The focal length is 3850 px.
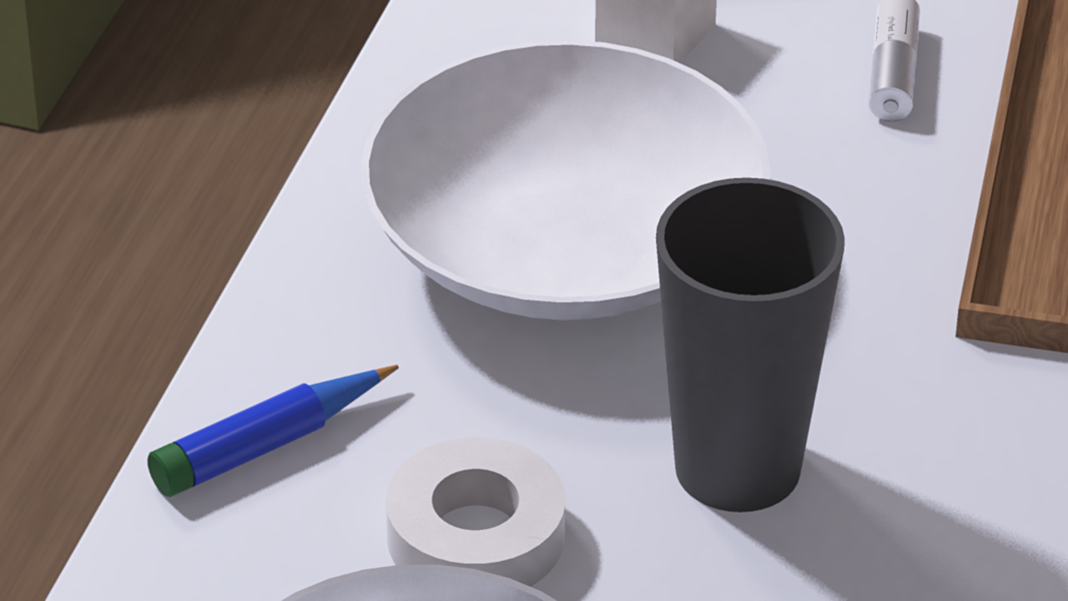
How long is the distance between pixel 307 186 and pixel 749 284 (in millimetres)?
230

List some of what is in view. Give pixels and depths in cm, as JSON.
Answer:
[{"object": "bowl", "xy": [551, 172], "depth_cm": 156.7}, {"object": "cup", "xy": [745, 340], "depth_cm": 135.9}]

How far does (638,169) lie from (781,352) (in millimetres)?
216

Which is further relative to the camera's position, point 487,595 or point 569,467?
point 569,467

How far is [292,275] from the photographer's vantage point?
5.004 feet

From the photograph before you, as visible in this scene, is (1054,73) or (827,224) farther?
(1054,73)

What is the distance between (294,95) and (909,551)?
148.4 cm

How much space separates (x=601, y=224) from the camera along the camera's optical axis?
1.543 metres

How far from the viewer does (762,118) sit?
1600 millimetres

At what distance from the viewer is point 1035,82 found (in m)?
1.614

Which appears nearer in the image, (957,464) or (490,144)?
(957,464)

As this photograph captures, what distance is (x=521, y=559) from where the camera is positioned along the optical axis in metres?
1.385

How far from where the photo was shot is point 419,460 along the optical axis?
1420mm

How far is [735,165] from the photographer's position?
60.47 inches

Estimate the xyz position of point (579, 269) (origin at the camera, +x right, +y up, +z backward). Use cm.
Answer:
(1.8, 1.2, -152.3)

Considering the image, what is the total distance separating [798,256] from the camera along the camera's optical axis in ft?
4.598

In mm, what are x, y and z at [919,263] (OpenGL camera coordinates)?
(154, 15, -1532)

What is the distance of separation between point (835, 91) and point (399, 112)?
19.4 cm
